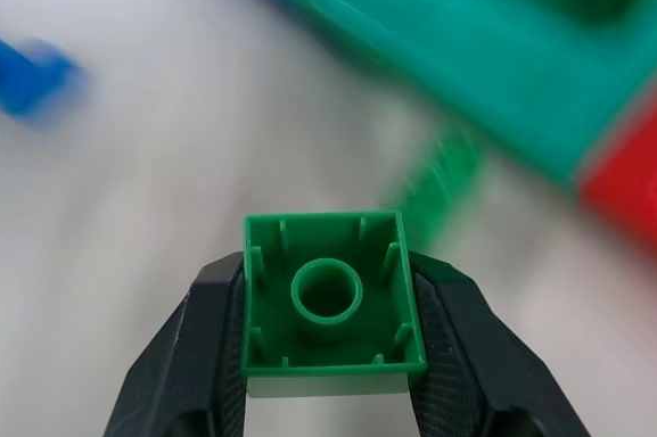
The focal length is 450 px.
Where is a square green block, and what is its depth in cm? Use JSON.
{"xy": [333, 327], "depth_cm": 8.0}
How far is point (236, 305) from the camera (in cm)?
7.6
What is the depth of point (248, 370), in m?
0.07
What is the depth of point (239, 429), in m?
0.07
